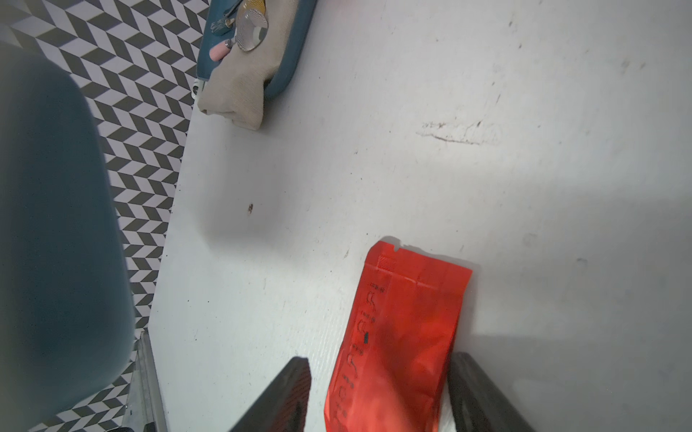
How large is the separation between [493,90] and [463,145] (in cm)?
2.4

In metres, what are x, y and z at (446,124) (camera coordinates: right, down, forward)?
(0.043, -0.044, 0.116)

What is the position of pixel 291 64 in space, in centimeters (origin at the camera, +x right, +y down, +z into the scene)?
(-5.6, -12.5, 20.4)

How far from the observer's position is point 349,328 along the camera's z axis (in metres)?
0.118

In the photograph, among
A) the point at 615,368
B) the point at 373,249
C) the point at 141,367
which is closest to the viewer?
the point at 615,368

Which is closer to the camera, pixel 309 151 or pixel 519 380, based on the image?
pixel 519 380

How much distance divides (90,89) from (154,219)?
0.724ft

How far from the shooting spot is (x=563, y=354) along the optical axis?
3.10 inches

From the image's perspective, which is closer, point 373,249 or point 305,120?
point 373,249

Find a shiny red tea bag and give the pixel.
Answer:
[408, 317]

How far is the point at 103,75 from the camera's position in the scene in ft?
1.299

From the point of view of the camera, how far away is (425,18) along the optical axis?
0.132 metres

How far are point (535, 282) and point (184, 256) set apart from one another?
0.430m

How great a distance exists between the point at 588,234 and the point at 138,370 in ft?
2.280

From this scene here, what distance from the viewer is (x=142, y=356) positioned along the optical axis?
0.460 metres

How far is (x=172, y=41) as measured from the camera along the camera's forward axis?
1.426ft

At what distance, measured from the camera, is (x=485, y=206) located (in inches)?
3.91

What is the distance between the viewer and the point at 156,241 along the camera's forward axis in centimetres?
50.2
